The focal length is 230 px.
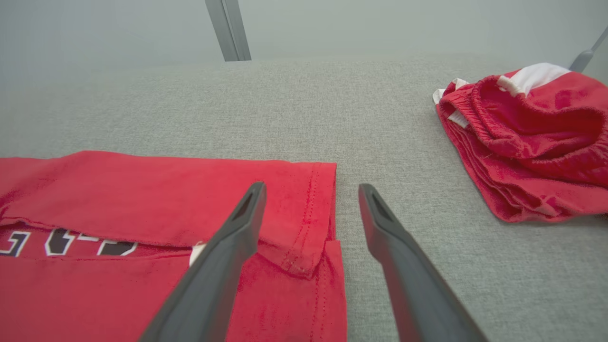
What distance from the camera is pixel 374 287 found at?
142 millimetres

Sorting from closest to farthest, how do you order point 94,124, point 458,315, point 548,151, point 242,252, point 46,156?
point 458,315 < point 242,252 < point 548,151 < point 46,156 < point 94,124

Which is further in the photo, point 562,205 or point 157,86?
point 157,86

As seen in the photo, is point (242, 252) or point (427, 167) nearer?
point (242, 252)

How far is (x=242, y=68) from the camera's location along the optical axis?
33.5cm

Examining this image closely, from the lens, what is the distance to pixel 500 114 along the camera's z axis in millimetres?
198

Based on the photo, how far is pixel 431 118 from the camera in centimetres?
23.5

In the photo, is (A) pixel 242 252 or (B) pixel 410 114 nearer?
(A) pixel 242 252

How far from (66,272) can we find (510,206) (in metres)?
0.31

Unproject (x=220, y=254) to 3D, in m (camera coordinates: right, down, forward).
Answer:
(-0.025, 0.025, 0.070)

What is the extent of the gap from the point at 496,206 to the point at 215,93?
0.30m

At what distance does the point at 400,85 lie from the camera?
0.28 m

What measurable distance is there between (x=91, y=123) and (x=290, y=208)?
10.63 inches

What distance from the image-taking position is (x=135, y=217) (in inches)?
6.50

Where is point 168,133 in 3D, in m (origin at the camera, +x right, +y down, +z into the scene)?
(-0.137, -0.037, 0.239)

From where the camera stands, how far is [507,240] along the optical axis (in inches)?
6.06

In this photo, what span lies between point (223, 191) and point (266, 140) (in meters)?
0.07

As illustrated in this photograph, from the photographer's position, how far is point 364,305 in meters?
0.14

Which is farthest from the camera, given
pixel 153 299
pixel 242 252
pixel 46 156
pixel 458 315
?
pixel 46 156

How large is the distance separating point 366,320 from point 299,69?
0.966 ft

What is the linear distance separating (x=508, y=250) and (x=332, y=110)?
183mm

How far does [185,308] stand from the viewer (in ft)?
0.18

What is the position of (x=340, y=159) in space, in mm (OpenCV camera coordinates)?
(33, -9, 203)
